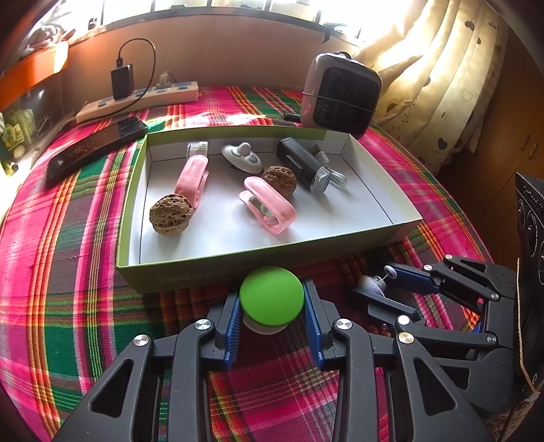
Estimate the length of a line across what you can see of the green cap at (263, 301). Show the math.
Physical size ≈ 3.2 cm
Edges: (240, 305), (304, 295)
Size in the image = sqrt((304 - 240)^2 + (305 - 295)^2) = 65 px
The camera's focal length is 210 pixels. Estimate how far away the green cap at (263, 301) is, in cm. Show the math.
Distance = focal length * physical size / size in the image = 210 * 3.2 / 65 = 10.3 cm
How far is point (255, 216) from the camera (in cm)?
16.8
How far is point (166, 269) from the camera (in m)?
0.10
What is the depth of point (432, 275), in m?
0.12
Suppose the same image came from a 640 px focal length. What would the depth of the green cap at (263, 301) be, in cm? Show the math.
Distance = focal length * physical size / size in the image = 640 * 3.2 / 65 = 31.5 cm
